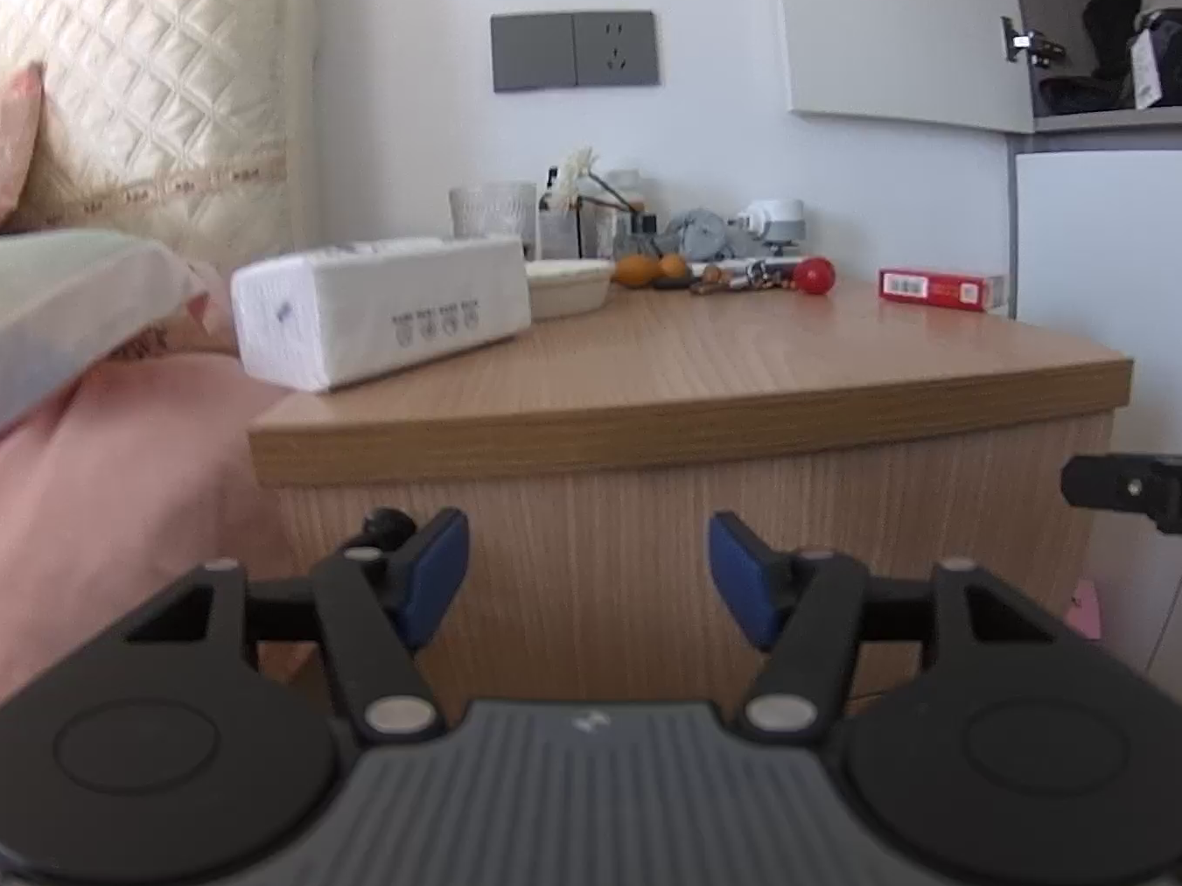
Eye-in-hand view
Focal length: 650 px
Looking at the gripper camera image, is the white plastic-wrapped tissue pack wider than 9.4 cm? Nope.
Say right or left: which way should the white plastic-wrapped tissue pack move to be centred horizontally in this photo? Right.
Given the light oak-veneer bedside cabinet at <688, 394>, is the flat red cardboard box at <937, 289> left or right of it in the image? Right.
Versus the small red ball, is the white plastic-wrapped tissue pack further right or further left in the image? Left.
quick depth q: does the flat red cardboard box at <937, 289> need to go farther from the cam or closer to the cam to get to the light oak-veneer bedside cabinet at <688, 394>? Closer.
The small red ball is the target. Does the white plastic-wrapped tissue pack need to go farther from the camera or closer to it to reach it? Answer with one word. Farther.
